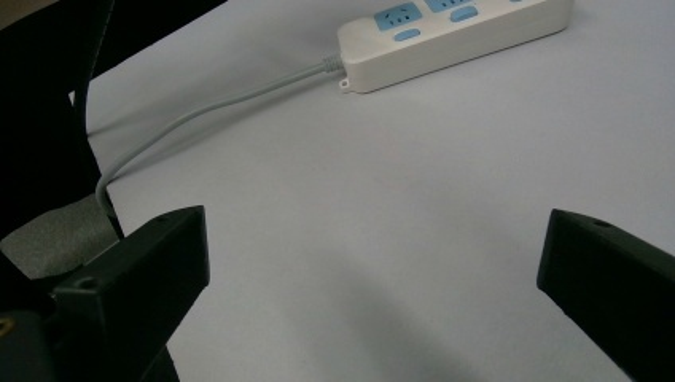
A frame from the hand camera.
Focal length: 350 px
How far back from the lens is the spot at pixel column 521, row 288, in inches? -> I'd say 5.9 inches.
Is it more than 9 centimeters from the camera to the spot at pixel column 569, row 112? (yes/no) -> yes
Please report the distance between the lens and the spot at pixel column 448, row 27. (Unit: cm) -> Depth: 24.0 centimeters.
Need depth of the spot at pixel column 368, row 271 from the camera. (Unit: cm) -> Close to 17.8 centimeters.
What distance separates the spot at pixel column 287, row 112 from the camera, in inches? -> It's about 11.3 inches away.
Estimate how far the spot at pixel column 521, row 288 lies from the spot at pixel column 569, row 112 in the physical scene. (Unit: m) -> About 0.114 meters apart.
